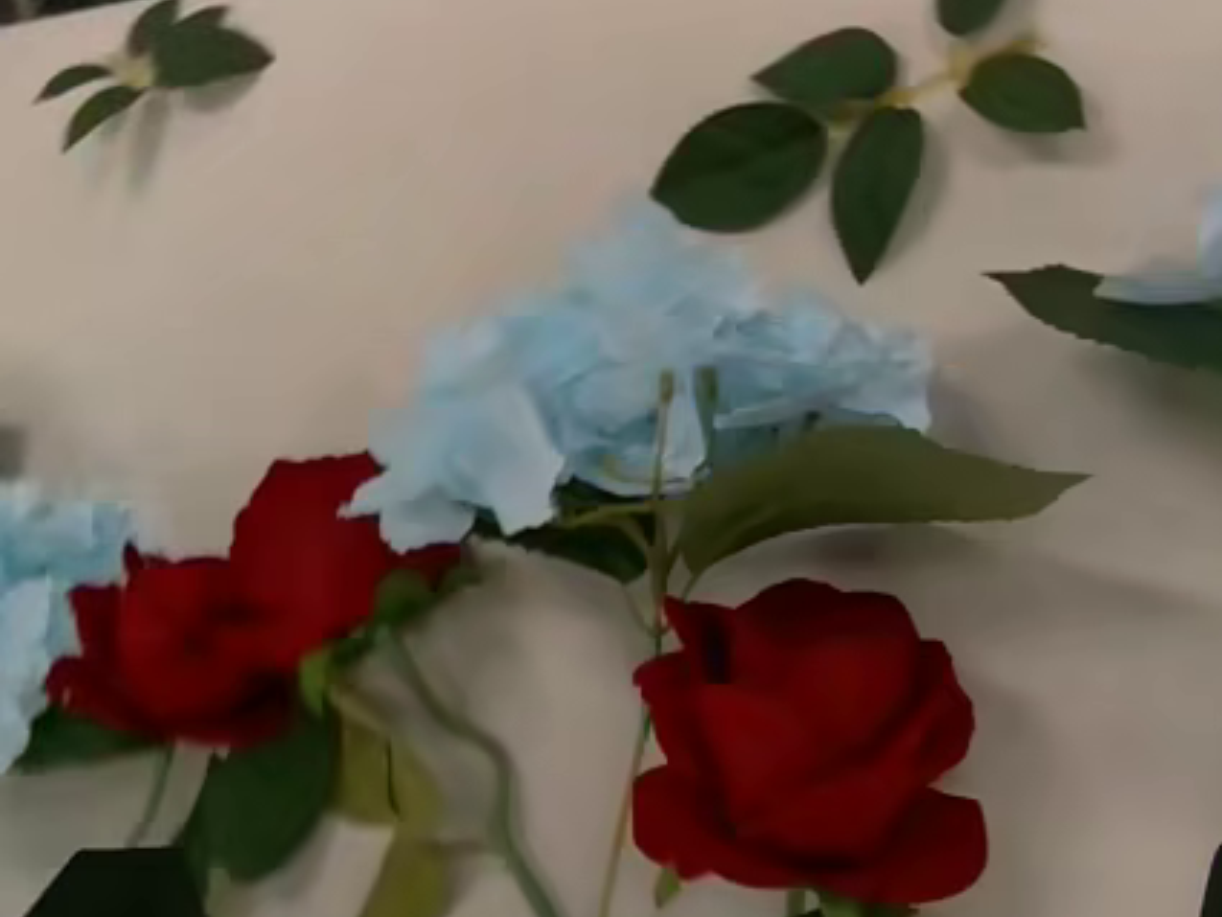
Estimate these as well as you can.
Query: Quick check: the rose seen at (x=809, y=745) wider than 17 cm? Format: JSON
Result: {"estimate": false}
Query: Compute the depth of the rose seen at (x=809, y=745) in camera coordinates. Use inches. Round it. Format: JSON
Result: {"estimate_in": 11}
